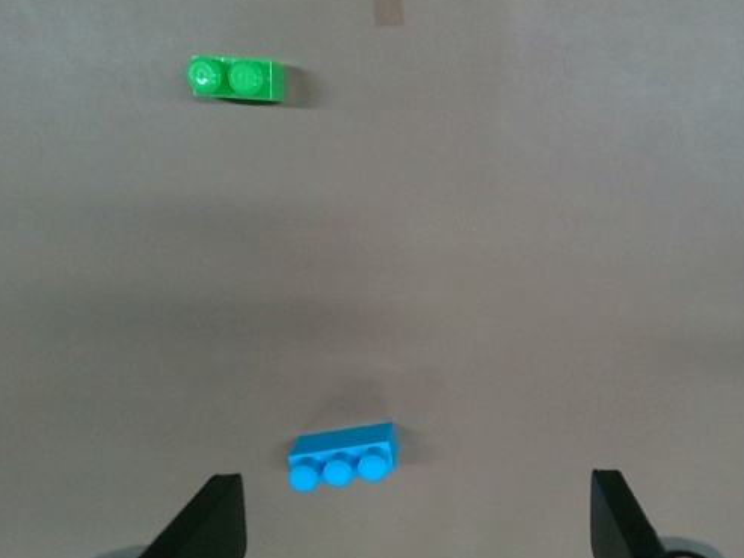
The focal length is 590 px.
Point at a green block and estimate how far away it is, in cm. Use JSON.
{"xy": [252, 80], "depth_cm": 44.5}
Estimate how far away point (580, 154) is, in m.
0.513
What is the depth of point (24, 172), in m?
0.508
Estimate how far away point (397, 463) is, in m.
0.577
